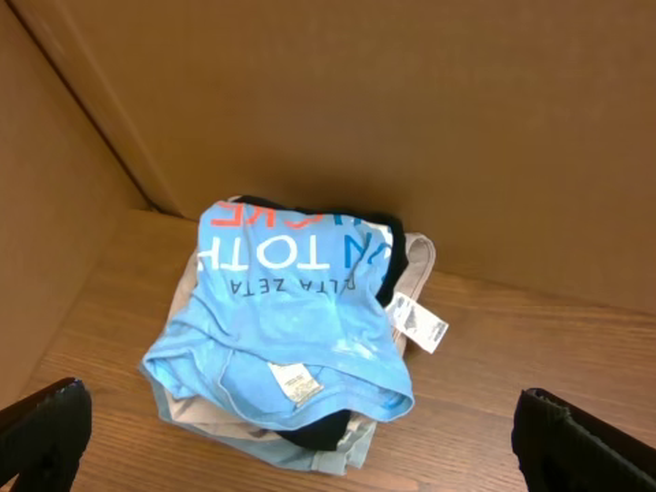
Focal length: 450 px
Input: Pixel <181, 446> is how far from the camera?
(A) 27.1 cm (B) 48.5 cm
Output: B
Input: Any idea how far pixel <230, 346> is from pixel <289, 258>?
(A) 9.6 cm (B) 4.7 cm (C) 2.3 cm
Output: A
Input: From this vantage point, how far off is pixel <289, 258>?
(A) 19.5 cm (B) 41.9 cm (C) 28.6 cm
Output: B
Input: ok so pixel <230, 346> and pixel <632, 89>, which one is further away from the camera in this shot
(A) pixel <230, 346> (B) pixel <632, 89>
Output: A
